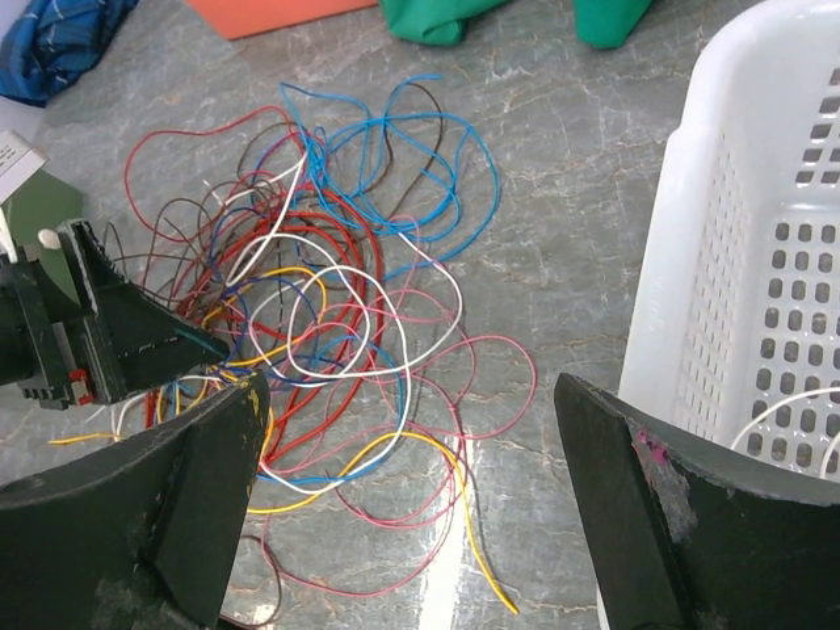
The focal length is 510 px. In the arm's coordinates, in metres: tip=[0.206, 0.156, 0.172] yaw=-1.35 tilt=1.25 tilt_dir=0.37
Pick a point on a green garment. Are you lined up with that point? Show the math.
Green garment: at (436, 22)
Going straight down, the gripper lands at: (534, 443)
Offset right in the picture ~ -0.038 m
Offset up in the picture ~ 0.298 m
Picture right, in the arm's axes = (cos(yaw), sin(yaw)) = (cos(-1.35), sin(-1.35)) = (0.219, -0.976)
Picture up, in the arm's axes = (-sin(yaw), cos(yaw)) = (0.976, 0.219)
Move = offset right * picture right + offset up * picture up = -0.038 * (0.219, -0.976) + 0.298 * (0.976, 0.219) = (0.283, 0.102) m
Goal = tip + move = (0.206, 0.156) + (0.283, 0.102) = (0.489, 0.258) m
Length of the move = sqrt(0.283**2 + 0.102**2) = 0.301 m
Lined up (within 0.02 m)? 0.301 >= 0.02, so no
